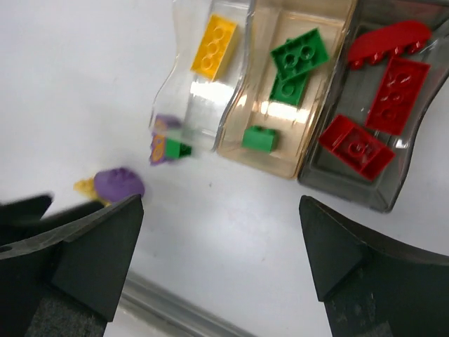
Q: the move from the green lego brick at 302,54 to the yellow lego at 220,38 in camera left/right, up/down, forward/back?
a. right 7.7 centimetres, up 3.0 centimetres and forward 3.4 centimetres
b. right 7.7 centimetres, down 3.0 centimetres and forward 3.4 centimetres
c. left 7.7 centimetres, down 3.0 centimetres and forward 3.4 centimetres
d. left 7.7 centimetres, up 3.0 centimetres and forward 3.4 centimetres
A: d
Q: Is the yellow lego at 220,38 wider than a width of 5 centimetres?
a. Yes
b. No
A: b
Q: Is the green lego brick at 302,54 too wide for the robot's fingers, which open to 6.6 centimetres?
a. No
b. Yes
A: a
